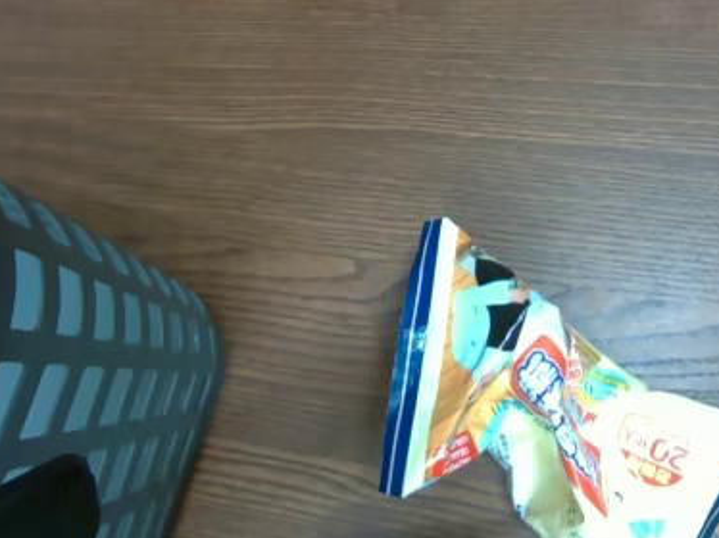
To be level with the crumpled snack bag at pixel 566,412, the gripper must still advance 16 cm.
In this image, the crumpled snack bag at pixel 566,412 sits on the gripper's right.
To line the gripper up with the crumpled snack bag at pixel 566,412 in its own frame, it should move 7 cm to the right and 11 cm down.
